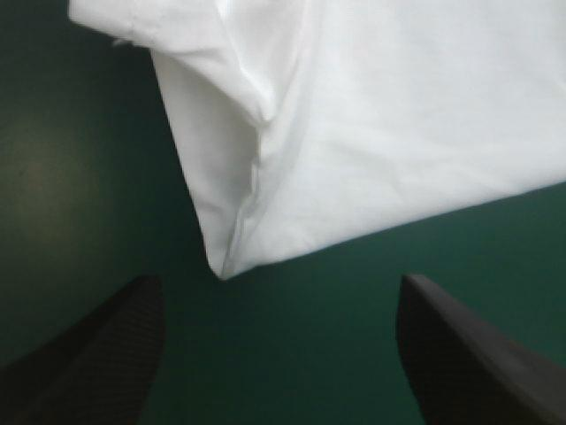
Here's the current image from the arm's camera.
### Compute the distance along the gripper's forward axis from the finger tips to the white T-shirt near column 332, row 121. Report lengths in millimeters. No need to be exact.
61

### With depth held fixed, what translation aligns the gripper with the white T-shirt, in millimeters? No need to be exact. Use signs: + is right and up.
[19, 38]

